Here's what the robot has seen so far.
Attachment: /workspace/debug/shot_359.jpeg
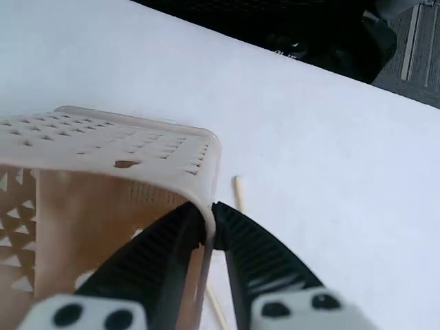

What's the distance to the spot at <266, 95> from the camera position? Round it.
31 cm
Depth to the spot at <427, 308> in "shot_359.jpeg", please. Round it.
26 cm
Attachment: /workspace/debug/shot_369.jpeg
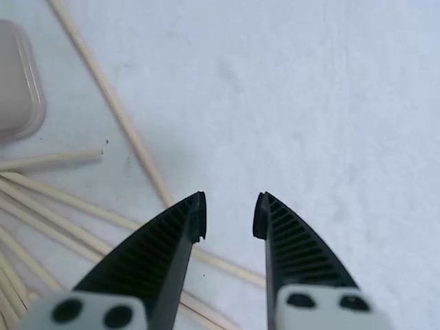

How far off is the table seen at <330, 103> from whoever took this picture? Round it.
19 cm
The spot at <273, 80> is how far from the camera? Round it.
19 cm
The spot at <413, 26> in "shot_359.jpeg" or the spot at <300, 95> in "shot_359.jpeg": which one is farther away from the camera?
The spot at <413, 26> in "shot_359.jpeg"
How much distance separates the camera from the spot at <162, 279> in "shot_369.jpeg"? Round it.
9 cm
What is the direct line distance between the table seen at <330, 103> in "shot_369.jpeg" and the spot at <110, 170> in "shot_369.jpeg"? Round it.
14 cm
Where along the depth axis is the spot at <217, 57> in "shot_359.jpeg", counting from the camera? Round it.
32 cm
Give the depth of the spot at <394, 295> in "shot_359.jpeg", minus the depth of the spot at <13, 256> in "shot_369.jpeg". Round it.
6 cm
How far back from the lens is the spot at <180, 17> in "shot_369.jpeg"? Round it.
19 cm
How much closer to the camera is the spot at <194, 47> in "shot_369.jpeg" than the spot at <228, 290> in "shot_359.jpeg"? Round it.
6 cm
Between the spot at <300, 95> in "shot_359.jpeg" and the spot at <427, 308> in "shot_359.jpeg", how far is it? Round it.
22 cm
